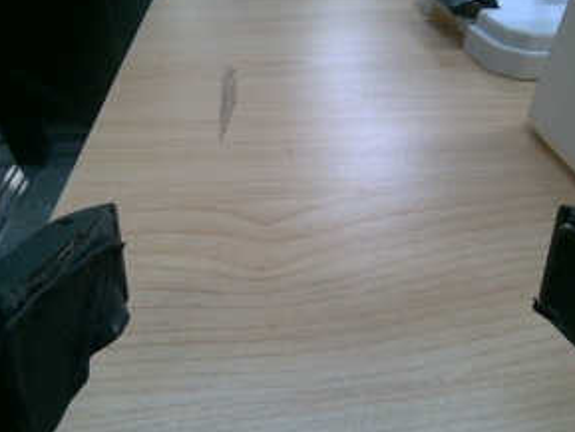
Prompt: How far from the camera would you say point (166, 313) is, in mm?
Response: Roughly 139 mm

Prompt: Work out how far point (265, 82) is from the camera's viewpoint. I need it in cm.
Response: Roughly 26.5 cm

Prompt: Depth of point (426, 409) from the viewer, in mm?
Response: Roughly 117 mm

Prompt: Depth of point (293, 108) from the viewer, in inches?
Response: Roughly 9.5 in

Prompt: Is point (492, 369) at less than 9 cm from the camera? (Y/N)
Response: N

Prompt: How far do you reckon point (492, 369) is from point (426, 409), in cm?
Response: Roughly 2.5 cm

